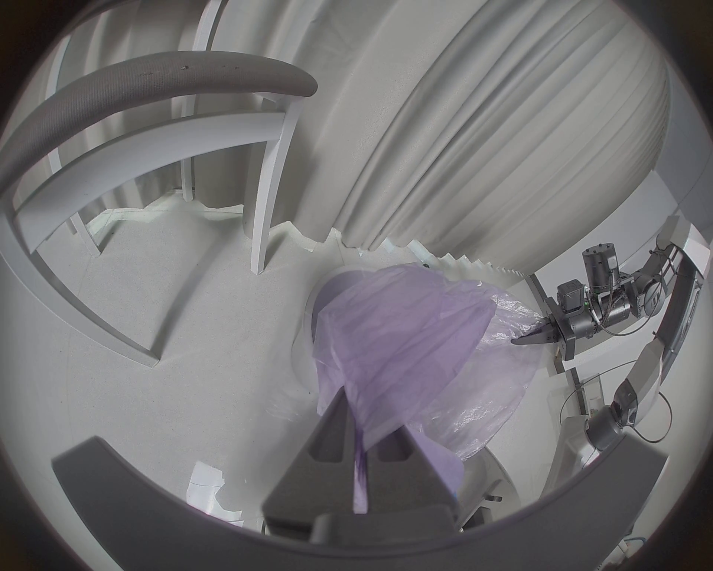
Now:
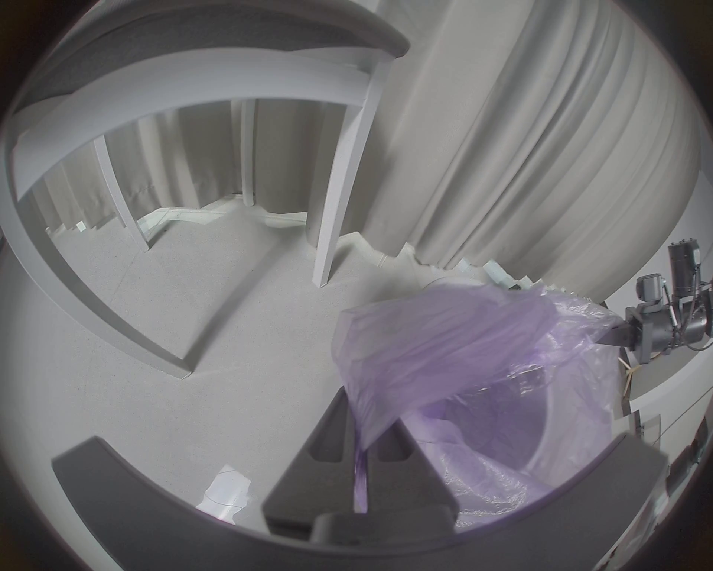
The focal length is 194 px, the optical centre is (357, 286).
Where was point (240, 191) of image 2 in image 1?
[179, 186]
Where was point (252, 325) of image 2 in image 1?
[204, 312]
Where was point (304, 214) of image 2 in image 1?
[240, 207]
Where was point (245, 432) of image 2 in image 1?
[211, 401]
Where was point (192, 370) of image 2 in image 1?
[159, 358]
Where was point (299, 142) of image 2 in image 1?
hidden
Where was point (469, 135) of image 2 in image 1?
[387, 137]
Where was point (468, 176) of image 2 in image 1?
[383, 174]
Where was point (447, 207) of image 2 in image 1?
[366, 199]
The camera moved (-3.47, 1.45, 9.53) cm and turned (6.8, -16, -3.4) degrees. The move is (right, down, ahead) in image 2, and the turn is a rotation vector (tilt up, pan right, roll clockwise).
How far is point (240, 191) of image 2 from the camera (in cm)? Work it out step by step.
Match in image 1: (179, 186)
Lens distortion: too large to triangulate
Depth: about 52.4 cm
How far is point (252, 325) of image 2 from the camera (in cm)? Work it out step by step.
Match in image 1: (204, 312)
Lens distortion: too large to triangulate
Depth: about 35.3 cm
